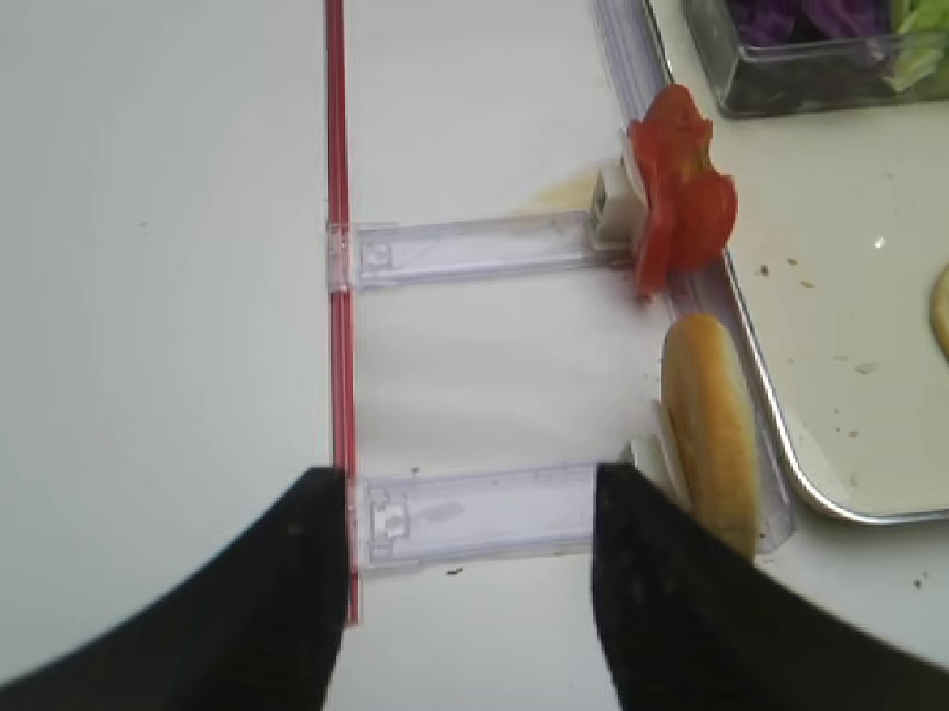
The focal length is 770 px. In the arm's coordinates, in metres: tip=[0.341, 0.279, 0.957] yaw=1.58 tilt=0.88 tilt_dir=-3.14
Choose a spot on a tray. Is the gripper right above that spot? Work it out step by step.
Tray: at (822, 502)
Where the gripper would land: (465, 668)
Offset right in the picture ~ 0.140 m
Offset up in the picture ~ 0.056 m
Picture right, in the arm's axes = (cos(yaw), sin(yaw)) = (cos(1.58), sin(1.58)) = (-0.009, 1.000)
Picture up, in the arm's axes = (-sin(yaw), cos(yaw)) = (-1.000, -0.009)
Move = offset right * picture right + offset up * picture up = 0.140 * (-0.009, 1.000) + 0.056 * (-1.000, -0.009) = (-0.057, 0.139) m
New position = tip + move = (0.341, 0.279) + (-0.057, 0.139) = (0.284, 0.418) m
Length of the move = sqrt((-0.057)**2 + 0.139**2) = 0.150 m
Lined up (within 0.02 m)? 0.150 >= 0.02, so no
